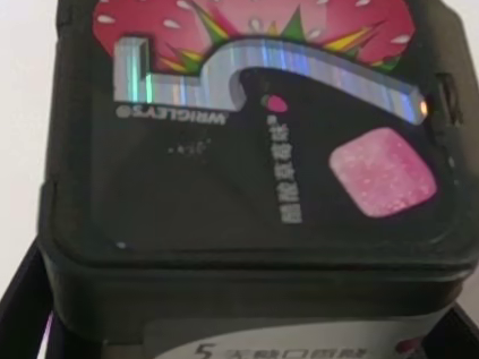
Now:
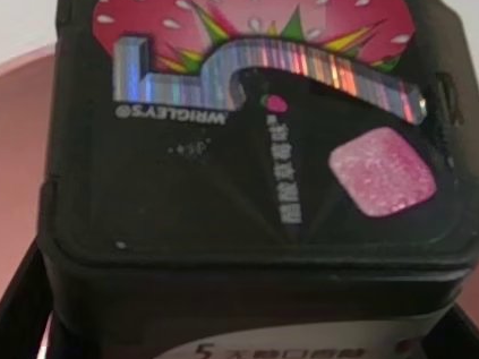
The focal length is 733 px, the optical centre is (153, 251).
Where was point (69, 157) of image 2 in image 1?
on the gripper
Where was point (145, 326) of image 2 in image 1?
on the gripper
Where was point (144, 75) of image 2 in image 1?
moved
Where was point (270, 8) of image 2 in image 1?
moved
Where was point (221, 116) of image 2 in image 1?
moved
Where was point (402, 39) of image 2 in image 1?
on the gripper
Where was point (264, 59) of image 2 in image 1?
moved
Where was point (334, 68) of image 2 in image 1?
moved
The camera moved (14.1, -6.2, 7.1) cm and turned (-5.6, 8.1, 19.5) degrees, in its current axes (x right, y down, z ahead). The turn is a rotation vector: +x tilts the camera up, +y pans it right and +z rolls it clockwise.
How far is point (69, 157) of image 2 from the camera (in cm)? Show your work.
Same point in image 1: it moves with the camera, so can't triangulate
Estimated depth ≈ 9.2 cm
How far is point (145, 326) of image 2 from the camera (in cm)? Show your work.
Same point in image 1: it moves with the camera, so can't triangulate
Estimated depth ≈ 9.7 cm
